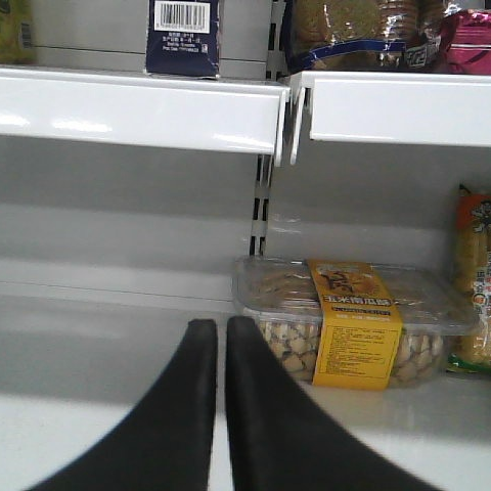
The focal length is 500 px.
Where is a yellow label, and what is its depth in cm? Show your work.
Position in the image: (363, 324)
Edge pixels: (323, 325), (401, 322)
Size in the image = √((401 - 323)² + (325 - 322)²) = 78 px
True size ≈ 7.0 cm
Depth = focal length · true size / size in the image = 500 · 7.0 / 78 = 44.9 cm
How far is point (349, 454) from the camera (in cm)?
6.6
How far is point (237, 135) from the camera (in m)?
0.242
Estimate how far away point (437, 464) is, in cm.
42.2
